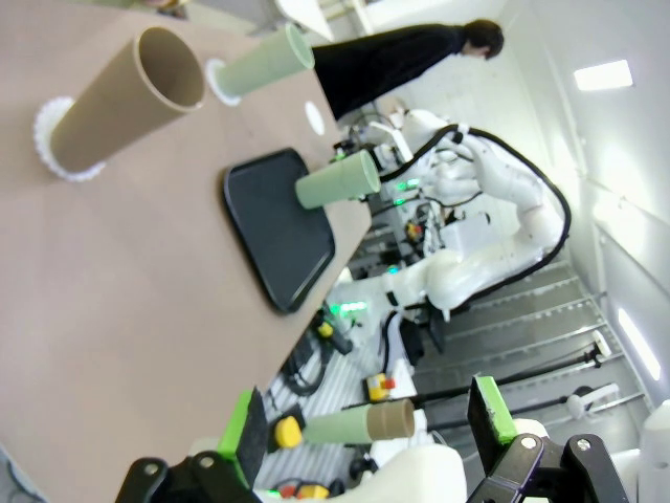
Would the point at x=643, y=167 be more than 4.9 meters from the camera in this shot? no
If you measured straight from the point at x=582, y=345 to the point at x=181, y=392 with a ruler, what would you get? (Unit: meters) approximately 4.658 meters
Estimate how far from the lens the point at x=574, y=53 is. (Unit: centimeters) approximately 284.8 centimeters
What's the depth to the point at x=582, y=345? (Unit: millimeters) approximately 3757 millimeters
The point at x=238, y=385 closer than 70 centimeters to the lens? yes
